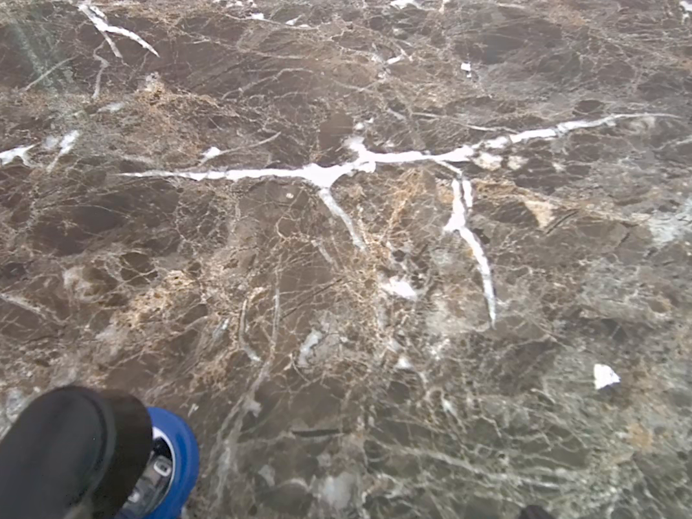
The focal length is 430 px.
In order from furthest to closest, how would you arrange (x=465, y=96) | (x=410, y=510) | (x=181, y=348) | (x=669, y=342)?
(x=465, y=96), (x=669, y=342), (x=181, y=348), (x=410, y=510)

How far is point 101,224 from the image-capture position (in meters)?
0.193

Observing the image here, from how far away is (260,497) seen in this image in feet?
0.470

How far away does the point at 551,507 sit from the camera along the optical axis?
152 mm

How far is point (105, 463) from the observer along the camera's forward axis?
0.095 meters

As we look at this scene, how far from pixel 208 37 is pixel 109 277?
0.165m

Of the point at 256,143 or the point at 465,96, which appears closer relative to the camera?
the point at 256,143

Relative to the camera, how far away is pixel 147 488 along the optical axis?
0.437 ft

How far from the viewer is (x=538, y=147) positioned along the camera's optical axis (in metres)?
0.240

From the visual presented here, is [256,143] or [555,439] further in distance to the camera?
[256,143]

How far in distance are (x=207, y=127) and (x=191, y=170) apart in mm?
29

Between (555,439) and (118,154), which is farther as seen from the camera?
(118,154)

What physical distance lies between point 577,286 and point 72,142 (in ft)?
0.832

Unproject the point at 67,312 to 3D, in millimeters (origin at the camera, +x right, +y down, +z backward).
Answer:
(-117, 21, -170)

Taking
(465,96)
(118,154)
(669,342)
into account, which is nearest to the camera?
(669,342)

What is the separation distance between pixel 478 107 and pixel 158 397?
0.700 ft

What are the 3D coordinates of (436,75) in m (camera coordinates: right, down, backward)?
(0.050, -0.099, -0.265)

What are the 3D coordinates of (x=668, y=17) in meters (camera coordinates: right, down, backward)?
(0.200, -0.142, -0.308)

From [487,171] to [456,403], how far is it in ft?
0.374

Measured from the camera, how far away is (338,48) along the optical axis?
27.3 centimetres

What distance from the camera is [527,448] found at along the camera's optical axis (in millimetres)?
161

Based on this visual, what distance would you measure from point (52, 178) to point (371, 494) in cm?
20.1

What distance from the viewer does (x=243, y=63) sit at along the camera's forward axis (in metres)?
0.260
